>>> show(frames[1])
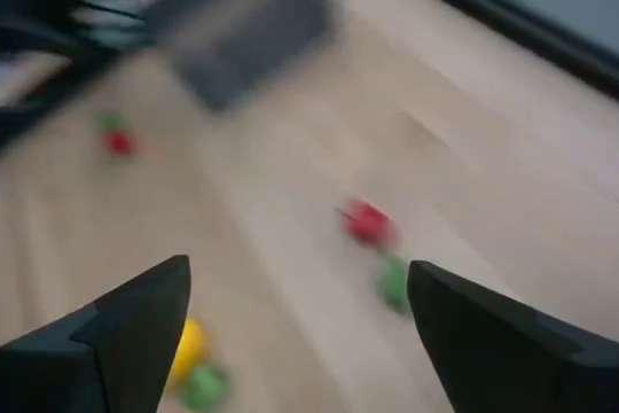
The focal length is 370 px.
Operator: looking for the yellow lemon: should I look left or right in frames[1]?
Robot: left
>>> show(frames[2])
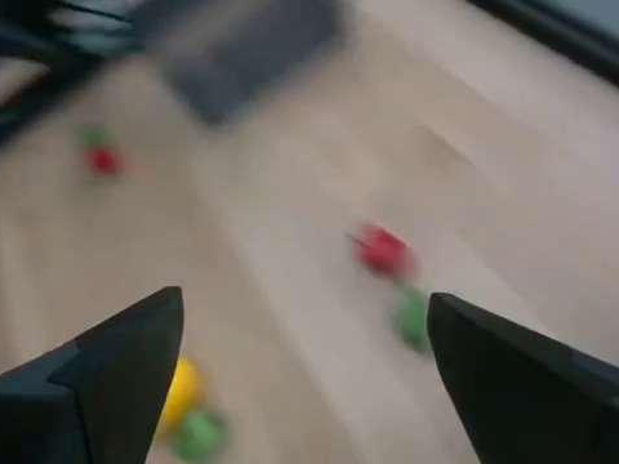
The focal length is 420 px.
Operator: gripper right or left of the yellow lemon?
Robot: right
